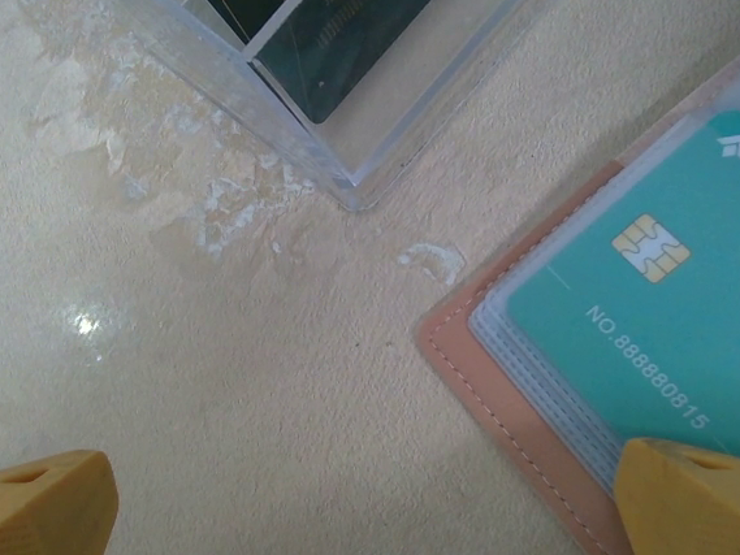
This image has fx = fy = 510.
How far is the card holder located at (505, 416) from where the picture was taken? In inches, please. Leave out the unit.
4
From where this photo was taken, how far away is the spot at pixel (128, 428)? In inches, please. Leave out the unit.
5
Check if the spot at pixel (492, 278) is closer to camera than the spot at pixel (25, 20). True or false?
true
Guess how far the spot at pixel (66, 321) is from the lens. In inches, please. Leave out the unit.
6
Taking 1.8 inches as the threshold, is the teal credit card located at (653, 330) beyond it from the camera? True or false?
true
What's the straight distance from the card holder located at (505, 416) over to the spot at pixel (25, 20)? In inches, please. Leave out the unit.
8
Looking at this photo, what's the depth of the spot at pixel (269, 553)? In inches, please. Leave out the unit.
4
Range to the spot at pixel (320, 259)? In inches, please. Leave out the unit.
5
